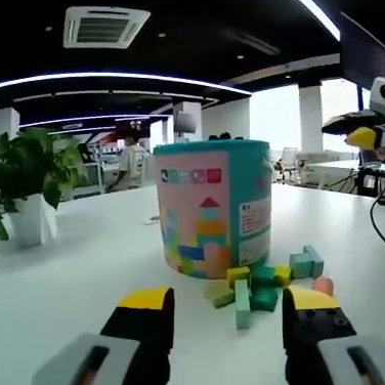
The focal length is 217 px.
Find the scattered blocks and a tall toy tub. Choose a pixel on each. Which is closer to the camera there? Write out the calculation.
Scattered blocks: at (265, 285), depth ≈ 26.3 cm
Tall toy tub: at (214, 208), depth ≈ 29.1 cm
Comparison: 26.3 < 29.1
Closer to the camera: scattered blocks
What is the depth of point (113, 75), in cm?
329.3
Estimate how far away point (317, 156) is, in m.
4.419
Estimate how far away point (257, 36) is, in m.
2.914
